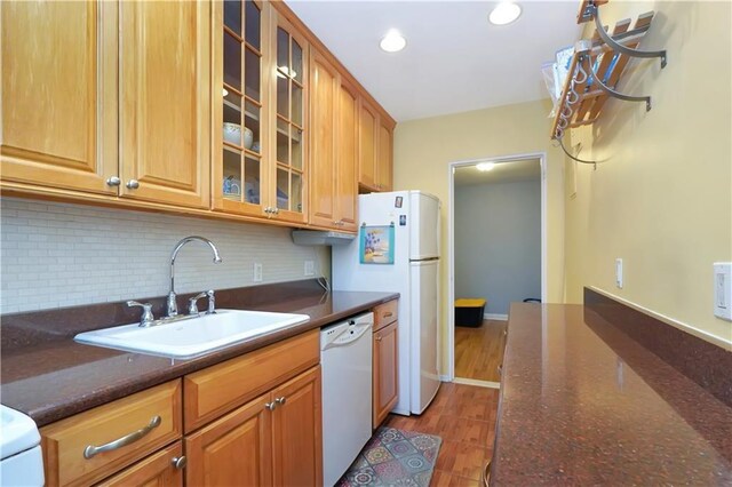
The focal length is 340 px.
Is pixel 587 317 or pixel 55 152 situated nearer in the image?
pixel 55 152

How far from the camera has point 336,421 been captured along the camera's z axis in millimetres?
1647

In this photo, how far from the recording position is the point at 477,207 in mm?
5668

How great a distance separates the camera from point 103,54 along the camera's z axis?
998 mm

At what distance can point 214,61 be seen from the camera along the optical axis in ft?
4.49

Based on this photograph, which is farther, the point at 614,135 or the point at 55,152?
the point at 614,135

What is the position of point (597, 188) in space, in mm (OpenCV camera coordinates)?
(1073, -257, 1554)

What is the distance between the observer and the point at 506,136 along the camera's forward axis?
2.85 meters

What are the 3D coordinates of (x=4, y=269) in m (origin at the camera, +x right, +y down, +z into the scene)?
(-1.09, 0.08, 1.01)

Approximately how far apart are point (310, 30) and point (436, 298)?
84.1 inches

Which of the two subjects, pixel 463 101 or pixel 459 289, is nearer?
pixel 463 101

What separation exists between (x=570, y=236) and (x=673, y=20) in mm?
1738

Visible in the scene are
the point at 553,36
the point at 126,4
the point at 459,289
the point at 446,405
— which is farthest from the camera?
the point at 459,289

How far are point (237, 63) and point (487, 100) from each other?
2047 mm

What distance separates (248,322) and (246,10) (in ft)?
4.76

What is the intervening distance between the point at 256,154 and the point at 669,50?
1499 millimetres

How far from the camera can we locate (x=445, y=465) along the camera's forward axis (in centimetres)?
184

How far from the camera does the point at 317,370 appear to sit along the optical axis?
1.50 m

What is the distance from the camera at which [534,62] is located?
7.22 ft

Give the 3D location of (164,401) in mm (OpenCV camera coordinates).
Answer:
(-521, 409, 865)

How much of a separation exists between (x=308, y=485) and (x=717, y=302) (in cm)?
151

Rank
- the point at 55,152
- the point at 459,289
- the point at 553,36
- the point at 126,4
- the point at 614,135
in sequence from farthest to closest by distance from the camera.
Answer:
the point at 459,289, the point at 553,36, the point at 614,135, the point at 126,4, the point at 55,152

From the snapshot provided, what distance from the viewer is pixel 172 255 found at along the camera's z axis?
4.87 feet
